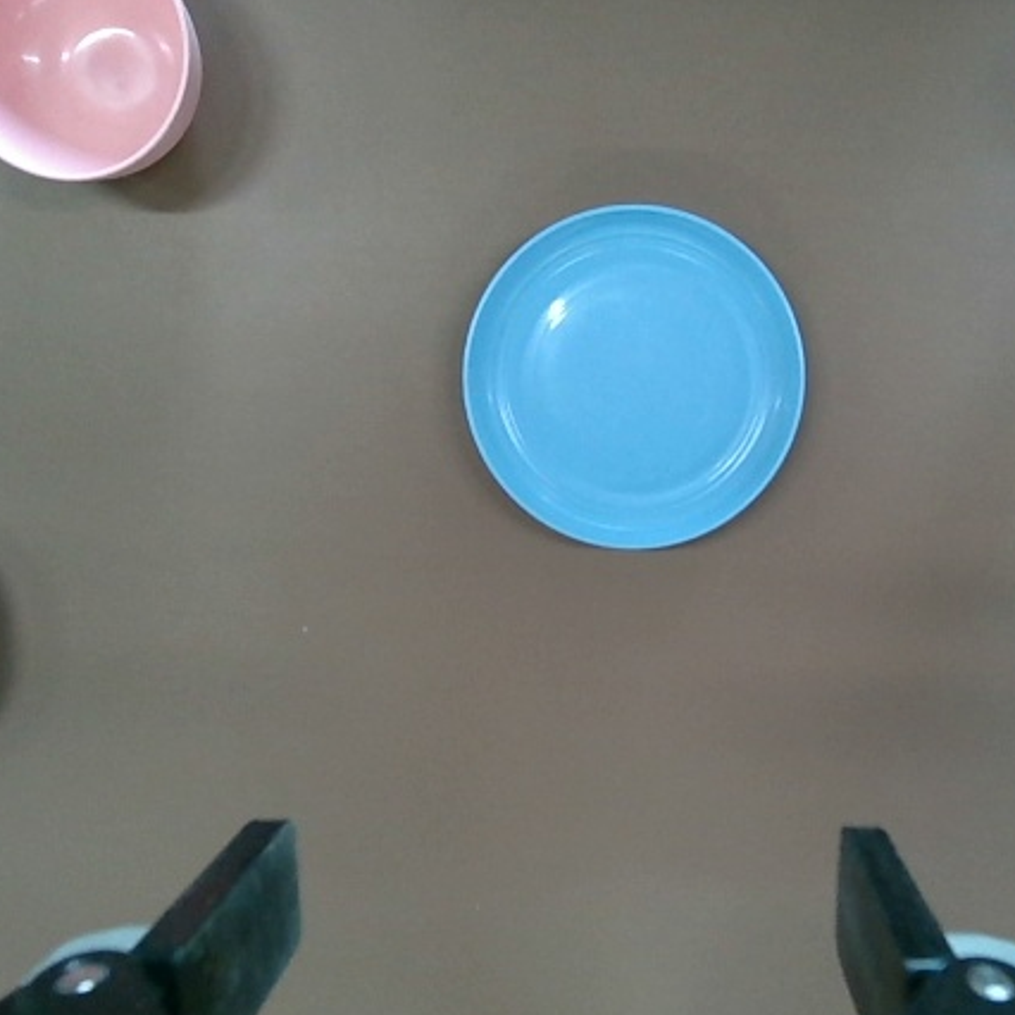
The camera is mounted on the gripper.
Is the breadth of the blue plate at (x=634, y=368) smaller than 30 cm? yes
